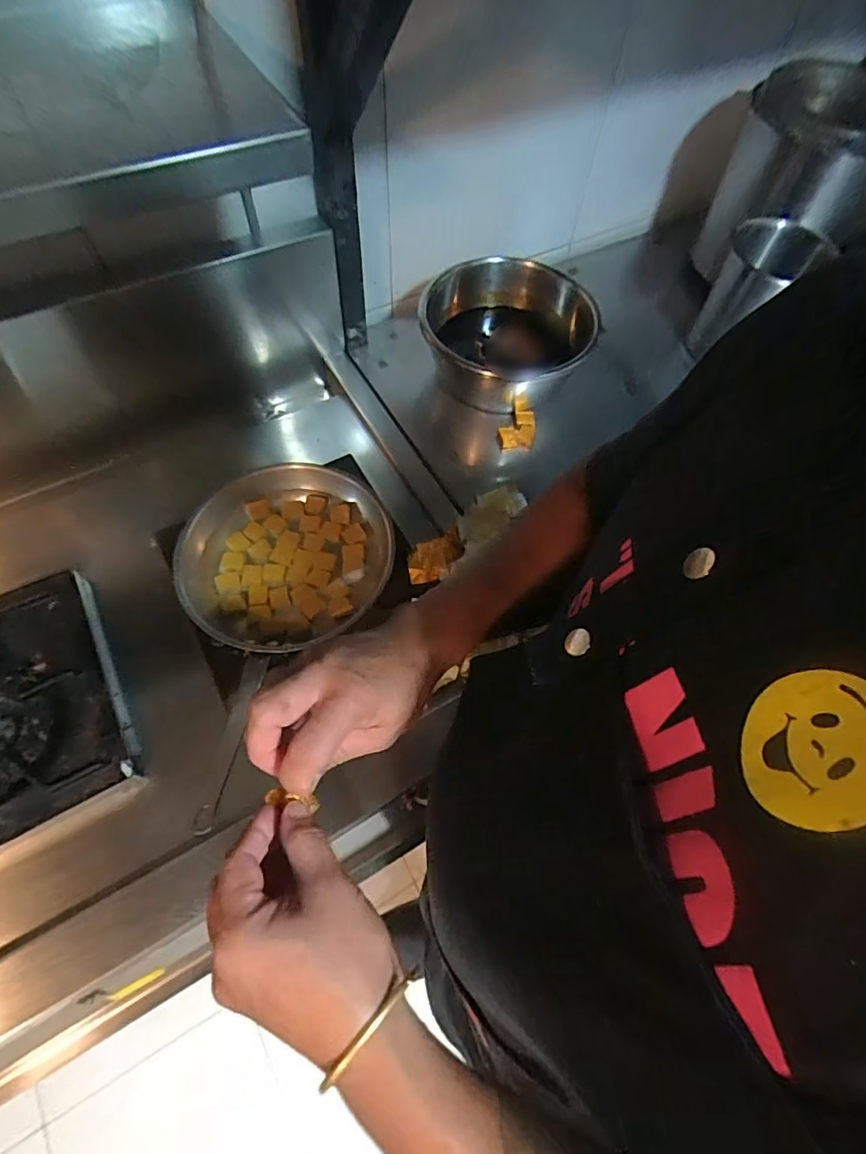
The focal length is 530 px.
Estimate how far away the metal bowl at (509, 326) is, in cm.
84.2
